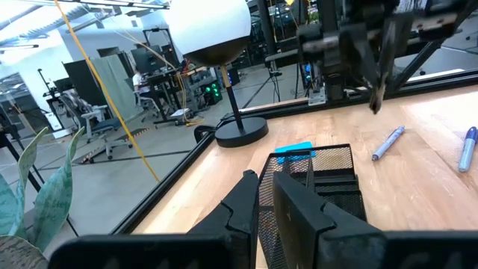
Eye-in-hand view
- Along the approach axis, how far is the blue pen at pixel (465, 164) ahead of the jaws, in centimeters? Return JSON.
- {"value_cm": 20.8}
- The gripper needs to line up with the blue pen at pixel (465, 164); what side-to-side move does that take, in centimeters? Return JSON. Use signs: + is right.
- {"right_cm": 30.5}
